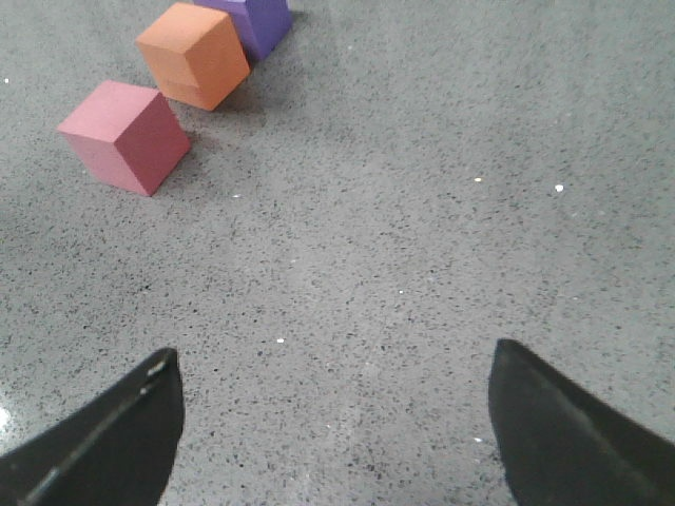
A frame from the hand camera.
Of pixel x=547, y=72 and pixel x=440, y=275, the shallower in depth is pixel x=440, y=275.
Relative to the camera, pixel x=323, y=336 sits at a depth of 32.0 cm.
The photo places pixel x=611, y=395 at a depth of 27.3 cm.
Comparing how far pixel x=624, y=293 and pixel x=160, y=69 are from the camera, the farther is pixel x=160, y=69.
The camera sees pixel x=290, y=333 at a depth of 32.5 cm.
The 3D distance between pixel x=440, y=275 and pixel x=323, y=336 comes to 8.4 cm.
